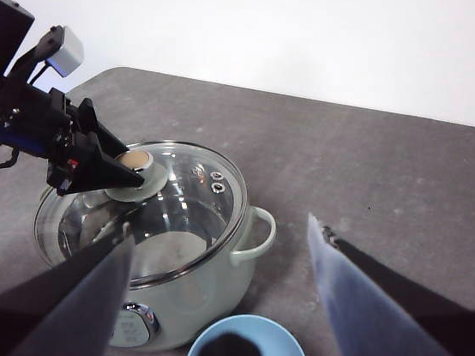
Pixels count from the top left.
Operator: Estimate how far from the lens the blue bowl near (277, 344) is. [inches] No need to be exact. Number only.
Robot: 16
Operator: the move, not forward, that aims the claw at the blue bowl near (277, 344)? [inches] No need to be exact. Number only. Use signs: + is right and down.
Robot: +2, +10
